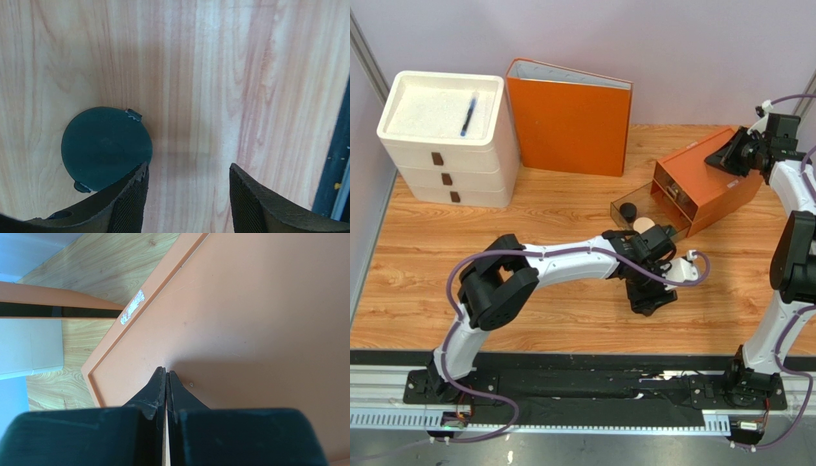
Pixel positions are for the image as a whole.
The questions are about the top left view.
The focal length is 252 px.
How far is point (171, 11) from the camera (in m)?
0.13
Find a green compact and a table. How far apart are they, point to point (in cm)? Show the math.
Green compact: pixel (104, 147), depth ≈ 14.8 cm
Table: pixel (229, 66), depth ≈ 14.9 cm
Difference across the image ≈ 8.8 cm
Depth difference = 14.9 − 14.8 = 0.1 cm
Distance = √(difference across the image² + depth difference²) = √(8.8² + 0.1²) = 8.8 cm
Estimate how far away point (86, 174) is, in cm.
15.1
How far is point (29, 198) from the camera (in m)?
0.16
